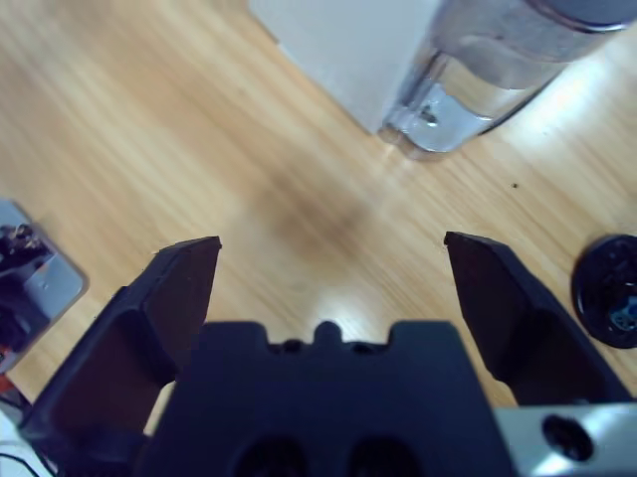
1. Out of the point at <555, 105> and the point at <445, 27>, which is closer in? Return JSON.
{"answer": "point at <445, 27>"}
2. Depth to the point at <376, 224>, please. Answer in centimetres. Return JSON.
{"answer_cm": 27.3}
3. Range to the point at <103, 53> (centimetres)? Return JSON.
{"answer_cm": 26.6}
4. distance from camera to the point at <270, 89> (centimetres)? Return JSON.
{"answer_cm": 27.5}
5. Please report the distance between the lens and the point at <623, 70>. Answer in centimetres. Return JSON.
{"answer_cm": 30.4}
